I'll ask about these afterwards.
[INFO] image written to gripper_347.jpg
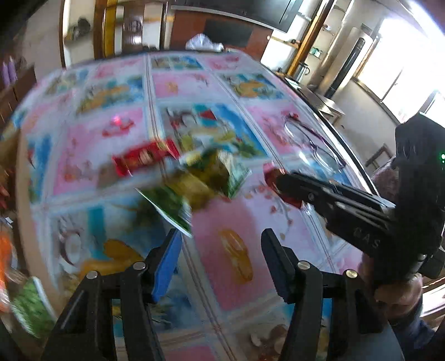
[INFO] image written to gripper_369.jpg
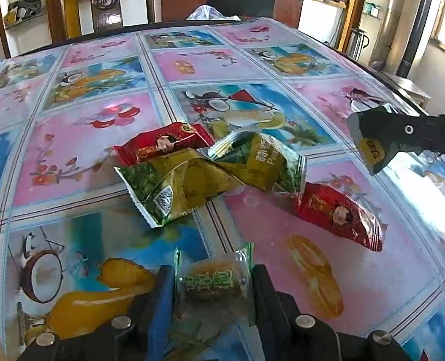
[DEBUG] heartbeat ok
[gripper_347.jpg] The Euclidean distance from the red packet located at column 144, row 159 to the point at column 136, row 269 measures 0.114 m.
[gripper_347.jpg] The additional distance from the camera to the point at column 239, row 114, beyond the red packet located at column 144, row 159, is 0.107 m.
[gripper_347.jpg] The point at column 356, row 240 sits 0.071 m from the camera.
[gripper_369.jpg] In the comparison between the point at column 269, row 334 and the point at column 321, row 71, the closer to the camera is the point at column 269, row 334.
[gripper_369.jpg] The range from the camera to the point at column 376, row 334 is 0.062 m.
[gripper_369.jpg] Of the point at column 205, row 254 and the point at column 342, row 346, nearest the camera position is the point at column 342, row 346.
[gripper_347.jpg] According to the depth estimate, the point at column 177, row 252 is 0.101 m from the camera.
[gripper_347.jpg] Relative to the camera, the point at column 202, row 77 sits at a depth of 0.315 m.
